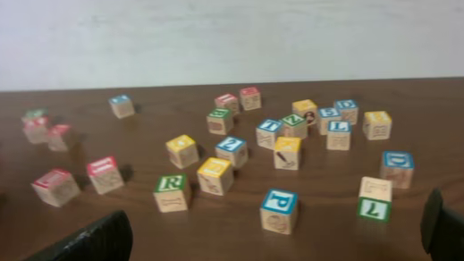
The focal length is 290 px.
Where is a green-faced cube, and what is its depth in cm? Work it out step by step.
Position in the image: (172, 192)
Endpoints: (154, 195), (190, 191)
Size in pixels = sqrt((190 - 154)**2 + (195 - 191)**2) = 36 px
Real size ~ 3.8 cm
Distance from the camera = focal length * real size / size in pixels = 290 * 3.8 / 36 = 30.6 cm
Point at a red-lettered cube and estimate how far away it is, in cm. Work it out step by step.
Position in the image: (105, 175)
Endpoints: (98, 160), (111, 190)
Size in pixels = sqrt((111 - 98)**2 + (190 - 160)**2) = 33 px
Real size ~ 4.1 cm
Distance from the camera = focal length * real size / size in pixels = 290 * 4.1 / 33 = 36.0 cm
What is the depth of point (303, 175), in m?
0.364
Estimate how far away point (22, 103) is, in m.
0.611
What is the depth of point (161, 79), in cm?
63.5
